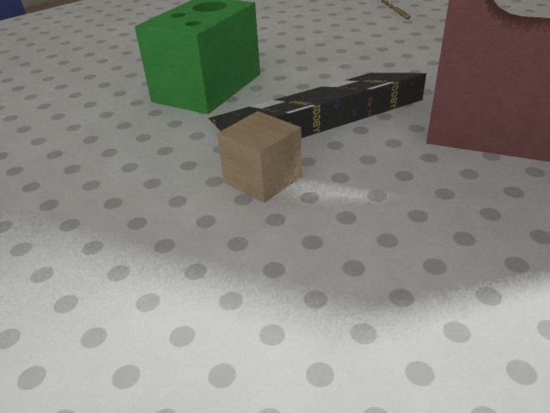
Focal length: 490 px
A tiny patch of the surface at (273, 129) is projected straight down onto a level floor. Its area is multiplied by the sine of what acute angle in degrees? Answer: 90
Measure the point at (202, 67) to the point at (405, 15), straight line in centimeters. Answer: 26
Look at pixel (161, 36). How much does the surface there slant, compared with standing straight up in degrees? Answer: 0
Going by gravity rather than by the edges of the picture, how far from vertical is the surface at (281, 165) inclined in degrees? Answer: 0
